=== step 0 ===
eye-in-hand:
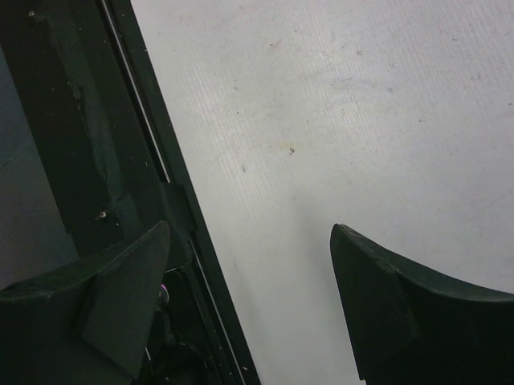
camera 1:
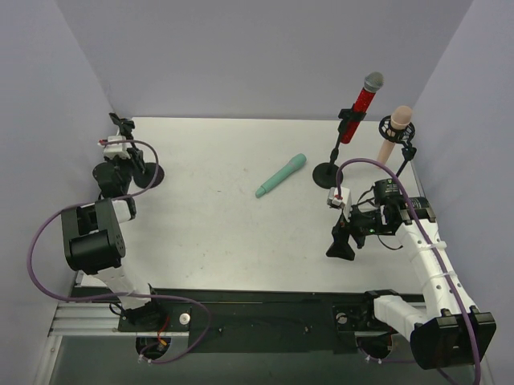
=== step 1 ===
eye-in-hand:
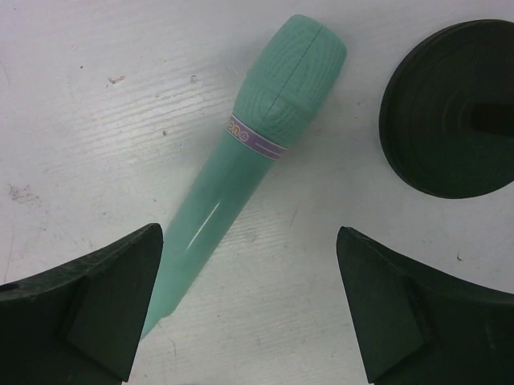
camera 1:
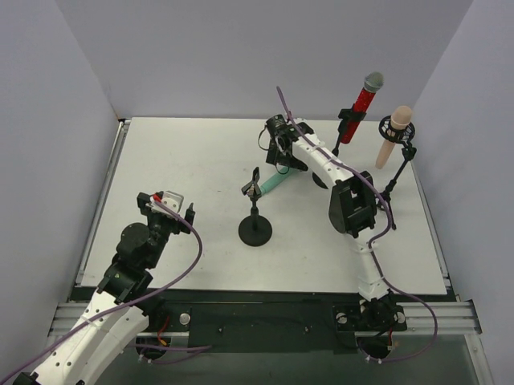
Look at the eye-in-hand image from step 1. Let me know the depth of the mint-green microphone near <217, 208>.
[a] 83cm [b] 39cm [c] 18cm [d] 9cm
[c] 18cm
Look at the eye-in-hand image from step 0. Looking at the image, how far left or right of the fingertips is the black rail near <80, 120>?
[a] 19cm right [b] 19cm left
[b] 19cm left
